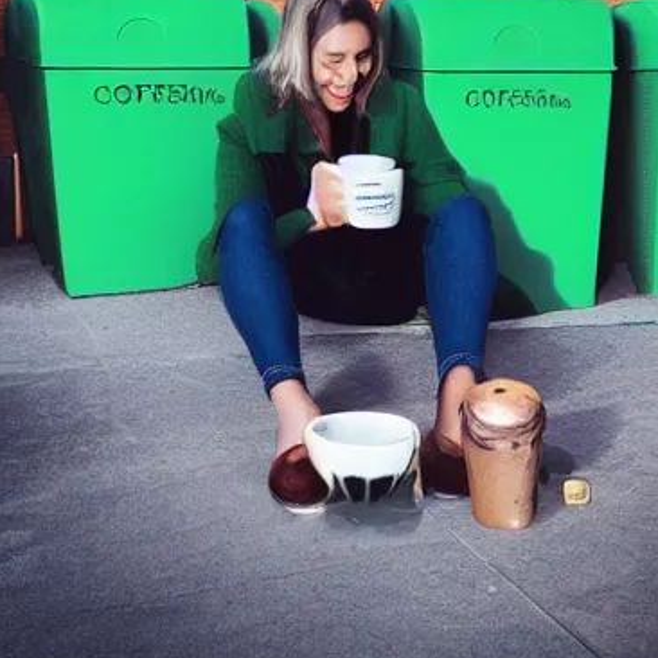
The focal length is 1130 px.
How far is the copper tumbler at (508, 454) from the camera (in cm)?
181.3
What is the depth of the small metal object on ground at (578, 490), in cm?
196.8
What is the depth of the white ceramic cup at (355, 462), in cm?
181.9
